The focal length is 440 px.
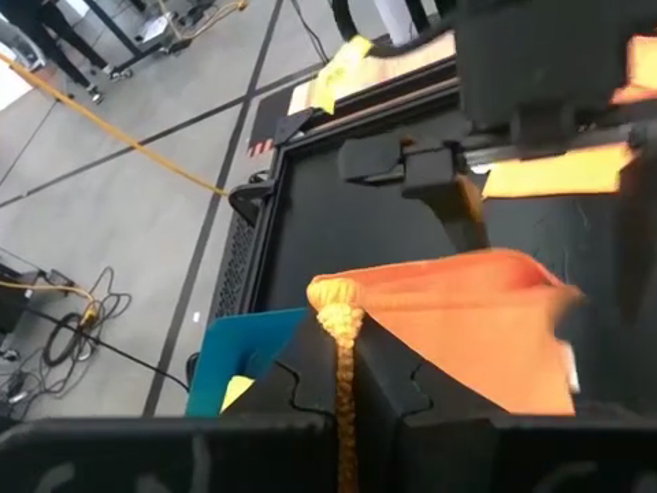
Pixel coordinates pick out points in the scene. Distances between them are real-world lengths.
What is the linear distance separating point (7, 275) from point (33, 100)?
366.3 centimetres

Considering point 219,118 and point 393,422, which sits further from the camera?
point 219,118

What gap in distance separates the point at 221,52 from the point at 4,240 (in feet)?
7.765

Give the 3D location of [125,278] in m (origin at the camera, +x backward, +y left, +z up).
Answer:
(-2.348, 1.119, -0.177)

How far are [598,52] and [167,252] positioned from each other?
233.4 cm

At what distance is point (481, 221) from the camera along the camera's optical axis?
24.1cm

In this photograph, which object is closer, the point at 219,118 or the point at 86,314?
the point at 86,314

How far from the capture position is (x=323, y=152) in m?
0.637

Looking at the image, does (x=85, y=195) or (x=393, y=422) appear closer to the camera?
(x=393, y=422)

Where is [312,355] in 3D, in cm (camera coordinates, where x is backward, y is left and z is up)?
(-7.7, 0.3, -1.9)

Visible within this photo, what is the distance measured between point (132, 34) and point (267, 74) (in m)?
2.184

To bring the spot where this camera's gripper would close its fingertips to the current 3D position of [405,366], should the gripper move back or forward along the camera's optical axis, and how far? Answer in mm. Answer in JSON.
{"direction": "back", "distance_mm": 36}

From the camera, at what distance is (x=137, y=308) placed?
2.147 metres

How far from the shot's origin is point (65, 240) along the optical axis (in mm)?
2950

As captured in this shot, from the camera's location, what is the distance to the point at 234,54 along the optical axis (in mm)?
3283

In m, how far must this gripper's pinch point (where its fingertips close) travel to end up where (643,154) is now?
0.151

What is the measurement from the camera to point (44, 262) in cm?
291.3

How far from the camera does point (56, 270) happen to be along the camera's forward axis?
2.762 meters

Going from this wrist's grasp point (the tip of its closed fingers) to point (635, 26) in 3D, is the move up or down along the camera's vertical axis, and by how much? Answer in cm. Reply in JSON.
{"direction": "up", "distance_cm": 9.2}

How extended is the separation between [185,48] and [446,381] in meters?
4.439

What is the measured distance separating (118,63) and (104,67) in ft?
0.582

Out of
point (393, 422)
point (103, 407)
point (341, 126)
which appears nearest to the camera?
point (393, 422)

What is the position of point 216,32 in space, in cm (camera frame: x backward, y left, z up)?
(-372.7, 95.9, 183.5)

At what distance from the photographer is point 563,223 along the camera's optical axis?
1.342 feet

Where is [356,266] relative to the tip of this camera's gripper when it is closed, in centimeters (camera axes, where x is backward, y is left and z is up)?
(-38.7, -2.8, -0.2)

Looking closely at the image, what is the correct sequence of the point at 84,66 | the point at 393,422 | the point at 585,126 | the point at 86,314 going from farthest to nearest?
the point at 84,66
the point at 86,314
the point at 585,126
the point at 393,422

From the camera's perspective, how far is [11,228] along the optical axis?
354.4 cm
